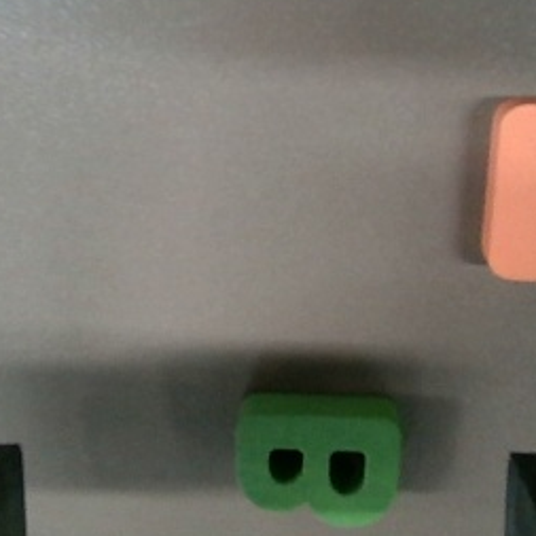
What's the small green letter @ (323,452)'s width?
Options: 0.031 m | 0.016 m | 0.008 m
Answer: 0.031 m
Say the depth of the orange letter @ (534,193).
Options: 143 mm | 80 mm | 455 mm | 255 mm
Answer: 143 mm
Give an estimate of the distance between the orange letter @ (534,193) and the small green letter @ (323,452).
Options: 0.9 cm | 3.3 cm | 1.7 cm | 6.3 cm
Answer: 6.3 cm
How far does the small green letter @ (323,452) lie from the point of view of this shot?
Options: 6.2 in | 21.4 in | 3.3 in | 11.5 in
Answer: 6.2 in
